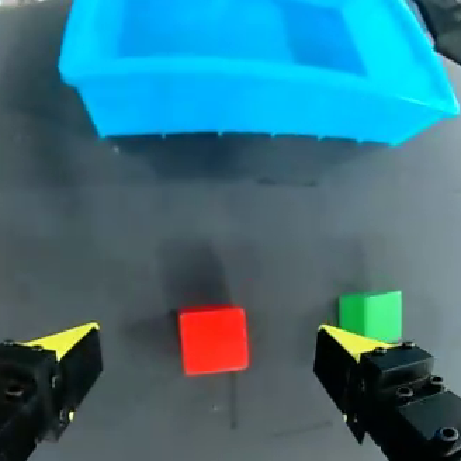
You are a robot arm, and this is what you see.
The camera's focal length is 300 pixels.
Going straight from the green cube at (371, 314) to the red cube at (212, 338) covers 9 centimetres.
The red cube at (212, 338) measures 3 centimetres across.
